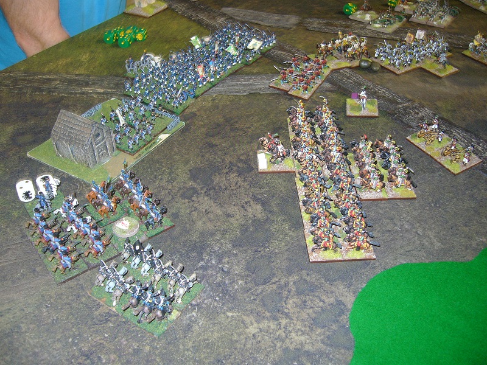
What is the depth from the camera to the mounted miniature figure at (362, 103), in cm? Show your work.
Edge pixels: (345, 103), (377, 103)
True size across the line of sight ≈ 4.1 cm
Size in the image = 377 − 345 = 32 px
Focal length ≈ 490 px
Depth = focal length × true size / size in the image = 490 × 4.1 / 32 = 62.8 cm
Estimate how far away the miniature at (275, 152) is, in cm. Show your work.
Edge pixels: (276, 133), (275, 172)
True size across the line of sight ≈ 4.4 cm
Size in the image = √((276 − 275)² + (172 − 133)²) = 39 px
Depth = focal length × true size / size in the image = 490 × 4.4 / 39 = 55.3 cm
